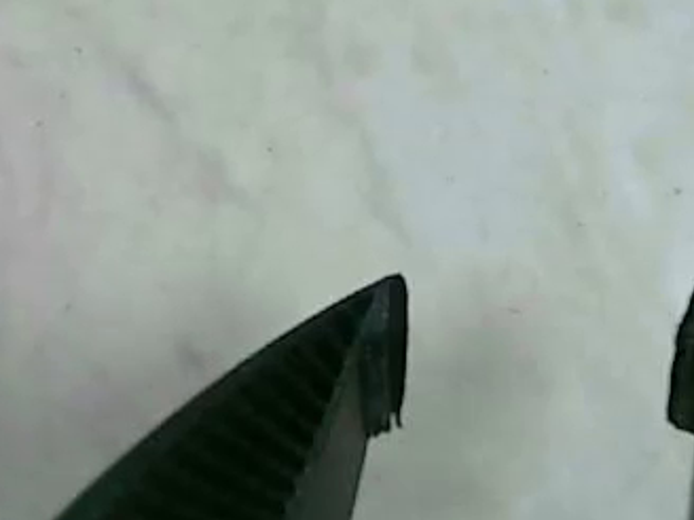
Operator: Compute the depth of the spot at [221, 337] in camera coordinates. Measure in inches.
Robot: approximately 8.0 inches
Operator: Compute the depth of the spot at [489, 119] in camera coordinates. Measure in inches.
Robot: approximately 8.4 inches
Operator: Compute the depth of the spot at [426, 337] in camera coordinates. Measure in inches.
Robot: approximately 7.9 inches
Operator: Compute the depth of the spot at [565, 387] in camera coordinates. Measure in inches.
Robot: approximately 7.7 inches
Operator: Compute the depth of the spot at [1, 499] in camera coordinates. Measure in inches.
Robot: approximately 7.7 inches
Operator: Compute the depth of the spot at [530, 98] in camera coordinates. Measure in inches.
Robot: approximately 8.4 inches
